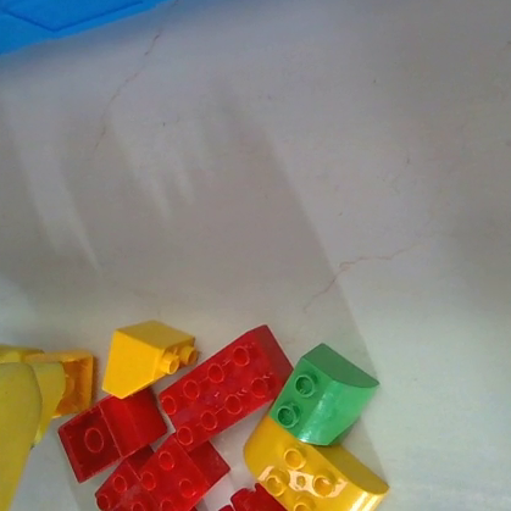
- With a horizontal ruler's zero at the left edge of the photo, which has the larger reading, the small green brick @ (327, 392) or the yellow brick @ (148, 351)?
- the small green brick
- Which side, right or left, should the arm veer to avoid clipping the yellow brick @ (148, 351)?
- right
